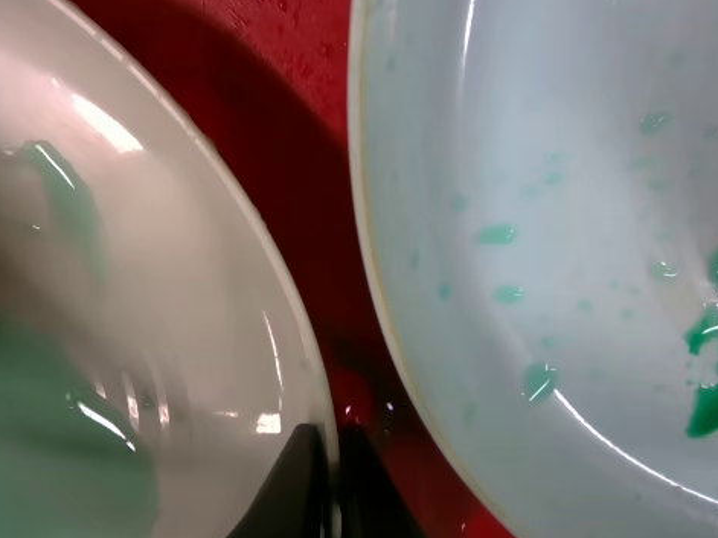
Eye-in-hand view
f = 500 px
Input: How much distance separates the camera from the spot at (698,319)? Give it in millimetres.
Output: Approx. 81 mm
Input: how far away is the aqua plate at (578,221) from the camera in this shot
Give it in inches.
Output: Approx. 3 in
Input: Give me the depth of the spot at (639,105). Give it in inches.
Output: Approx. 3 in
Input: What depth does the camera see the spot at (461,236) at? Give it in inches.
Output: Approx. 3 in
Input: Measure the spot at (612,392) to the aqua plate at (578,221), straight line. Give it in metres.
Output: Approx. 0.03 m
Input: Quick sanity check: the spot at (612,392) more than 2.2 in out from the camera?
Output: Yes
